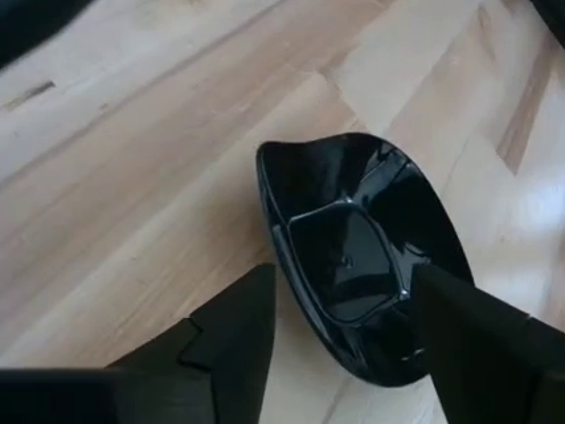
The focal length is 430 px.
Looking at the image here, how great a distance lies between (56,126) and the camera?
0.13 metres

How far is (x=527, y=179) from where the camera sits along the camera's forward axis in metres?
0.27

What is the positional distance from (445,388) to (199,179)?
0.339 ft

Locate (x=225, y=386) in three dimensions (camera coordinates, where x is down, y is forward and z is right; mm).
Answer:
(26, 64, -8)

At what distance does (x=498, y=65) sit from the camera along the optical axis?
30.6cm

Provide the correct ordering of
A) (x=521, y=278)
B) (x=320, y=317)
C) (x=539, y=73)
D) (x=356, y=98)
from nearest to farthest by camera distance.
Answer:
(x=320, y=317)
(x=356, y=98)
(x=521, y=278)
(x=539, y=73)

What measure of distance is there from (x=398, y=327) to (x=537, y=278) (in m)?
0.14

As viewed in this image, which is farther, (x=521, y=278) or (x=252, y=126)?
(x=521, y=278)

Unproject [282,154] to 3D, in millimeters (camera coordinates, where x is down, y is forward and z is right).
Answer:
(-20, 152, 0)

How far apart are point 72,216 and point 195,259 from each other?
3.9cm

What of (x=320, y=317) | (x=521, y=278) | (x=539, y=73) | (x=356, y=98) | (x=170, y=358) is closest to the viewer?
(x=170, y=358)

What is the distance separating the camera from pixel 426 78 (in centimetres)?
24.9

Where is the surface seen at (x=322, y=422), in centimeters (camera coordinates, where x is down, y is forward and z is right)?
(7.2, 14.7, 1.4)

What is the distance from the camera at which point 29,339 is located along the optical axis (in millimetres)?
114

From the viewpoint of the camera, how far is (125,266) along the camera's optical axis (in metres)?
0.13

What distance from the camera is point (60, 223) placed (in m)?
0.13

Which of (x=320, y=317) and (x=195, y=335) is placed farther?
(x=320, y=317)

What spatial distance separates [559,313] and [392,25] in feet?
0.65

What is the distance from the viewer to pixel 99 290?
126mm

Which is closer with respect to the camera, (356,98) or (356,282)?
(356,282)

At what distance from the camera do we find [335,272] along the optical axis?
0.15 m

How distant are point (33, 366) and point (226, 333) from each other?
0.07 metres

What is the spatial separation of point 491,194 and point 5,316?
239 mm
